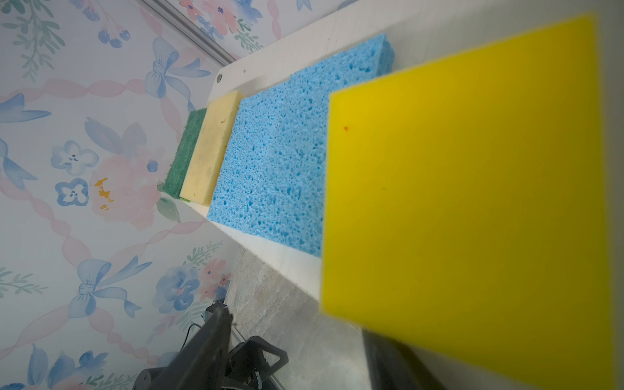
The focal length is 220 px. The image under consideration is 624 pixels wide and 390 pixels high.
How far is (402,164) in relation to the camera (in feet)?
0.246

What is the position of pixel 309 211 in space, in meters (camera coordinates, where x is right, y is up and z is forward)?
(0.008, -0.009, 0.126)

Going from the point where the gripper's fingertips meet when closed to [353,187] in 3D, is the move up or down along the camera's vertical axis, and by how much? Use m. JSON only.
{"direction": "up", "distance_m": 0.053}

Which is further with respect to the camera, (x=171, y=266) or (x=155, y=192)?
(x=171, y=266)

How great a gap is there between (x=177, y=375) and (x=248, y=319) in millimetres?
673

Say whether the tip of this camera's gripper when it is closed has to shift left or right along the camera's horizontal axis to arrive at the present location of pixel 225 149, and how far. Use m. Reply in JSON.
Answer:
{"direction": "left", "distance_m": 0.070}

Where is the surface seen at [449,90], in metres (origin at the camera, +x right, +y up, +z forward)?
(0.050, 0.032, 0.070)

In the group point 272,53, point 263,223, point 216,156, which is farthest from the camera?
point 272,53

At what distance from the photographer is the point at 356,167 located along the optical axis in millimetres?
85

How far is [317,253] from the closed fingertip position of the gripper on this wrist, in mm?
33

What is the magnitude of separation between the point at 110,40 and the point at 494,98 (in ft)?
2.410

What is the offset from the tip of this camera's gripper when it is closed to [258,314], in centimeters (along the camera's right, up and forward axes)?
(-10.5, -27.1, 53.7)

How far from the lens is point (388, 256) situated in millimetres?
73

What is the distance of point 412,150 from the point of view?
7.4 cm

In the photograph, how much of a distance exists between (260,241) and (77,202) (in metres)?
0.580

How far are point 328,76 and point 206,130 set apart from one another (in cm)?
16.5

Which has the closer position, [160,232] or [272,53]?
[272,53]

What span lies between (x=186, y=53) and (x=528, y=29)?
741mm

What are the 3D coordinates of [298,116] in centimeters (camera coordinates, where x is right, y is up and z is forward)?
(0.2, 5.3, 15.6)

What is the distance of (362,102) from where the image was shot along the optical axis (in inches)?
3.51

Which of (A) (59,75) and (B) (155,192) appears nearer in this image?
(A) (59,75)

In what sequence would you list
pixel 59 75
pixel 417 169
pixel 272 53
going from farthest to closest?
pixel 59 75 > pixel 272 53 > pixel 417 169

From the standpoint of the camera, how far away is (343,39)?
0.167 m

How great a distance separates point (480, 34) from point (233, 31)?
62.8cm

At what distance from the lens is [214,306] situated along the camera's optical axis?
0.368 meters

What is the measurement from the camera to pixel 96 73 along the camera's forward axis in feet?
1.640

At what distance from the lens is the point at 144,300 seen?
639 mm
